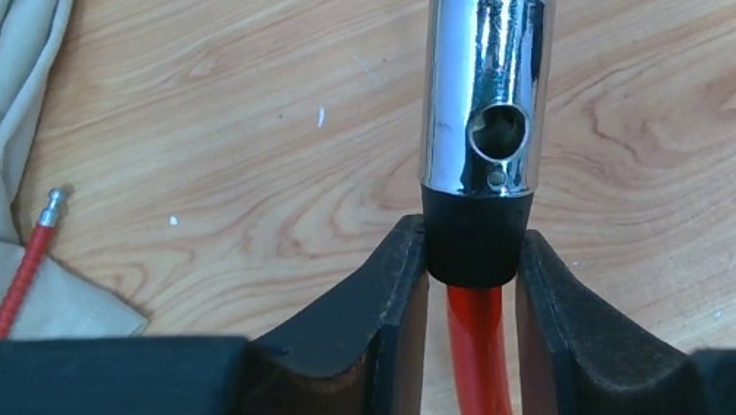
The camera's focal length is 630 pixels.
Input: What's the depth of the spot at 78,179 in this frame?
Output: 24.9 centimeters or so.
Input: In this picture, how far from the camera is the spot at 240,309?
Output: Roughly 23.4 centimeters from the viewpoint.
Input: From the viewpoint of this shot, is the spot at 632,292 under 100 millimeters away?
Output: nope
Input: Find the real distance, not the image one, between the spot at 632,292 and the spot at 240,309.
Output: They're about 13.5 centimeters apart.
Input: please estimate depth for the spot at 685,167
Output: I'd estimate 19.7 centimeters.
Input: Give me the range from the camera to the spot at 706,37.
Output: Maybe 19.5 centimeters.
